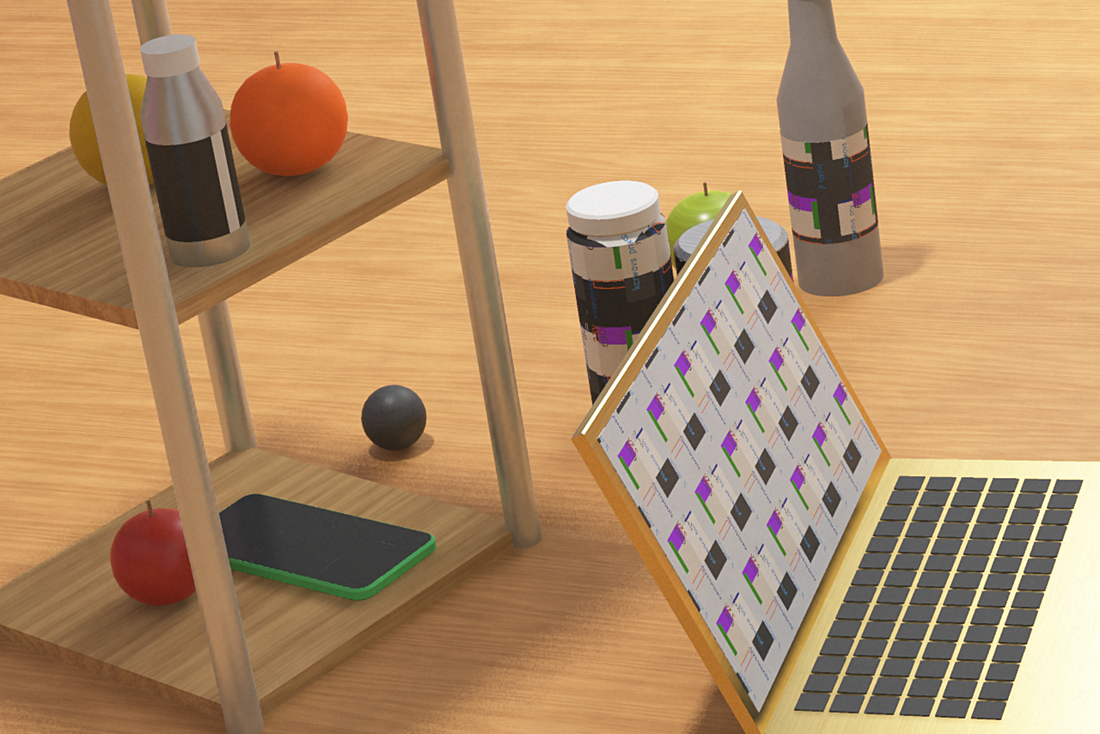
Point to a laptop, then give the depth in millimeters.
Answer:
(838, 527), 1796 millimeters

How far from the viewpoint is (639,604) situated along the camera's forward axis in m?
1.799

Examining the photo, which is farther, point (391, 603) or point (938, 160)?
point (938, 160)

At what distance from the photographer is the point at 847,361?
2.054 meters

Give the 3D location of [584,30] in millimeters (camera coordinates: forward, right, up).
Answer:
(2742, 31, 297)

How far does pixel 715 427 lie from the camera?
5.602 ft

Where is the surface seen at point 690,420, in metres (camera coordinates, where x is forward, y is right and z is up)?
(1.685, 0.076, -0.029)

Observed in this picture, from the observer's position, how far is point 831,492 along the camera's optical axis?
71.05 inches

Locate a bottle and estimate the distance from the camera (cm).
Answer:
[190, 156], 165.6 cm

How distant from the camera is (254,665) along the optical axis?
1777mm

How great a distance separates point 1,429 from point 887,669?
2.454 ft

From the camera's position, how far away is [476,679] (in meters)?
1.749

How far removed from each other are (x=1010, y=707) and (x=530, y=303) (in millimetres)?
684

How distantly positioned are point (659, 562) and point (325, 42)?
130.3 centimetres

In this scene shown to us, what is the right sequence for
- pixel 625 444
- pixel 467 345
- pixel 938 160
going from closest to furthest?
pixel 625 444, pixel 467 345, pixel 938 160

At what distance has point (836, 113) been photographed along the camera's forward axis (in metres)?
2.094

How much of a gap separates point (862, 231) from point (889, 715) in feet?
1.891

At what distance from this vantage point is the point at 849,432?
1.855 metres

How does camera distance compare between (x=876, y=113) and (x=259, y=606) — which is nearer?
(x=259, y=606)
